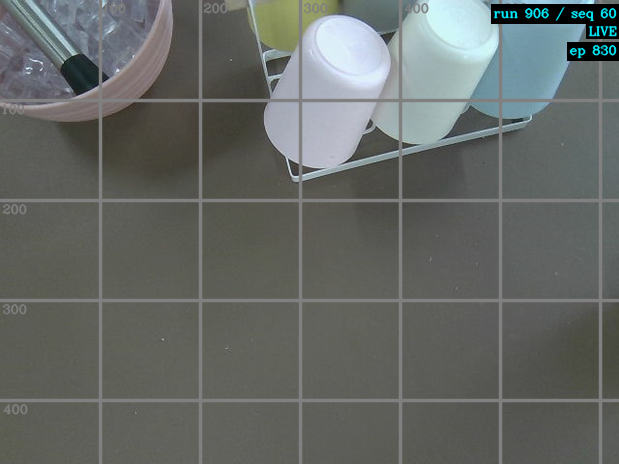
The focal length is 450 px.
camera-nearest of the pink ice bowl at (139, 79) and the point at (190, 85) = pink ice bowl at (139, 79)
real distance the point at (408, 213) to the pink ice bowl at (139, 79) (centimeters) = 26
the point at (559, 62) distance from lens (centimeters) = 29
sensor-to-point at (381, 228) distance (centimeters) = 41
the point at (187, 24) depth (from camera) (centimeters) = 46
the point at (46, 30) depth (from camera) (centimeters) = 37
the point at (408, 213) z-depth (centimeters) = 41
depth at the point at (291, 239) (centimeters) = 41
